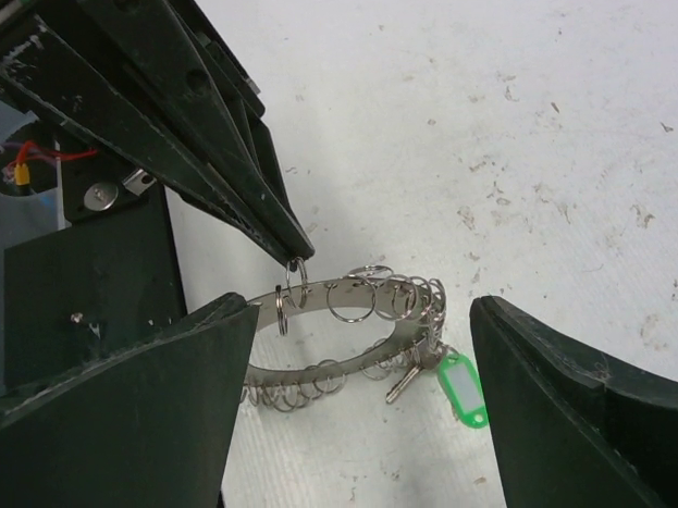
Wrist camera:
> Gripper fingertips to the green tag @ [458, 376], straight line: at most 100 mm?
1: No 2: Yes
1
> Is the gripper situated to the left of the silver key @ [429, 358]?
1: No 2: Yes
2
